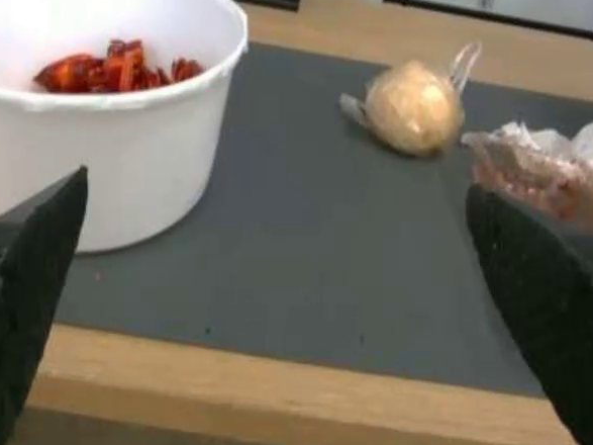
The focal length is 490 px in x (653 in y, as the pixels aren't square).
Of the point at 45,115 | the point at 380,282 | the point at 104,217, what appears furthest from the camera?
the point at 380,282

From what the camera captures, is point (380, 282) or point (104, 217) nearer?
point (104, 217)

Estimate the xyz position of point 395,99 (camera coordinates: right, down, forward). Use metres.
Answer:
(0.086, -0.083, 0.449)

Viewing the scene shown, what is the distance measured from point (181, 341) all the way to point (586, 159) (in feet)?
1.328

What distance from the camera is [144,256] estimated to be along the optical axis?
0.309 m

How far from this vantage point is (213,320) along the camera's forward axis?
0.948 feet

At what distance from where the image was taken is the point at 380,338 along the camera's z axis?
1.013ft

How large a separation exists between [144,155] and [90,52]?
0.194m

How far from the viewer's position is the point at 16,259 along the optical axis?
0.284ft

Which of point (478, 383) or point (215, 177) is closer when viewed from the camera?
point (478, 383)

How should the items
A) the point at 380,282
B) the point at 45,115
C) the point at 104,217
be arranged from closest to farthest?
the point at 45,115
the point at 104,217
the point at 380,282

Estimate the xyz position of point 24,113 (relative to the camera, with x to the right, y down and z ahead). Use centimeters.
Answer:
(-13.8, -4.2, 23.4)

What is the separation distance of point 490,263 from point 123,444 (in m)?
1.119

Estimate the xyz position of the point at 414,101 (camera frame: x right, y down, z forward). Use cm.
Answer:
(10.2, -8.0, 44.6)

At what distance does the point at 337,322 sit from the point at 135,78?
0.231 metres

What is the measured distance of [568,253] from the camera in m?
0.094

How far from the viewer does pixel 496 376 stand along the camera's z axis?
0.308 metres

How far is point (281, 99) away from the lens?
50.1 centimetres

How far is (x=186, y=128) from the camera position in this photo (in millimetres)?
286

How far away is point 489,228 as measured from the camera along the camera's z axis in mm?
117

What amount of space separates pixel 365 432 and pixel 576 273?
7.71 inches

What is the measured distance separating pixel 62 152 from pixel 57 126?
0.043 ft

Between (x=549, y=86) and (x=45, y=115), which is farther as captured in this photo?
(x=549, y=86)
